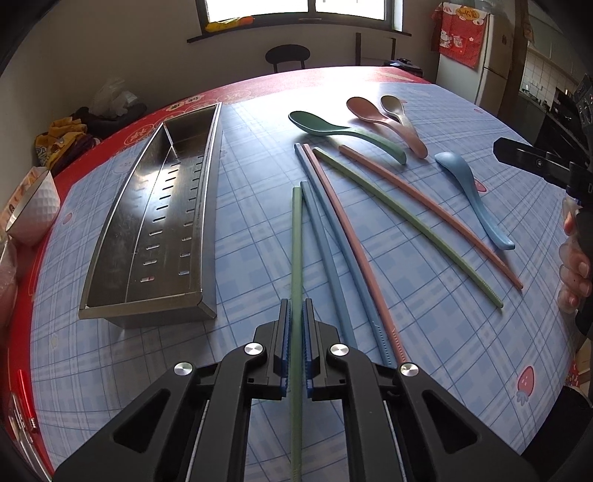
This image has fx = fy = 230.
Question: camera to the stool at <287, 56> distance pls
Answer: 92.2 cm.

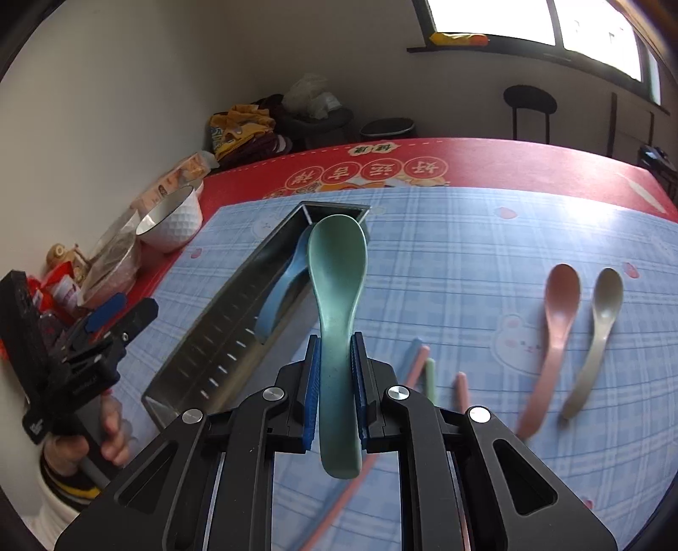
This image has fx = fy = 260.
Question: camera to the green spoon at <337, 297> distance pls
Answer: 13.6 cm.

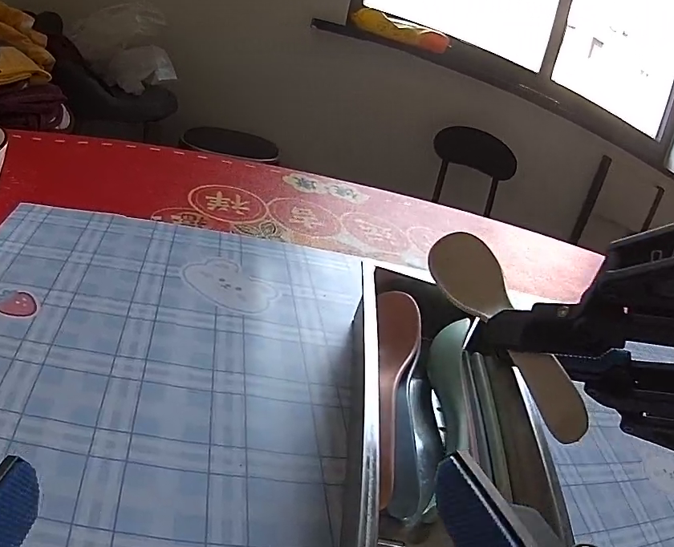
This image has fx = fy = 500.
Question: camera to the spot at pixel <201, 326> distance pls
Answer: 27.5 cm.

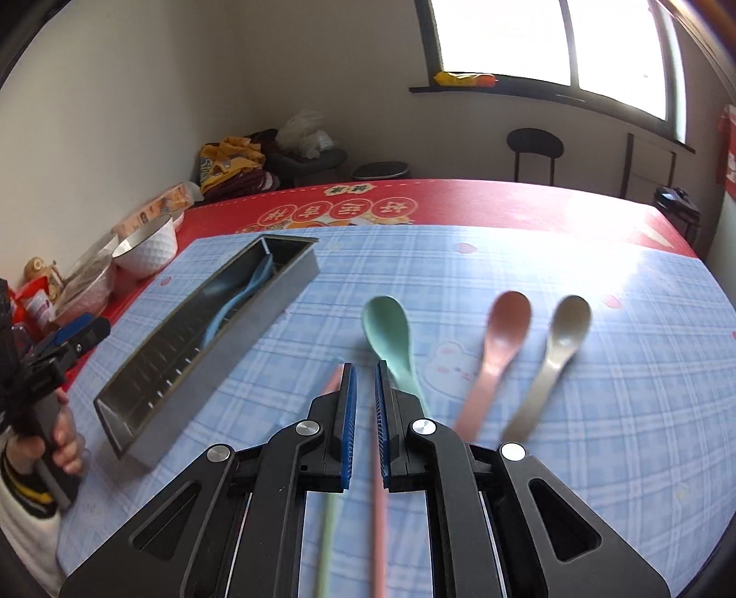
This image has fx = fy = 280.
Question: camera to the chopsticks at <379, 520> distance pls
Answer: 12.6 cm.

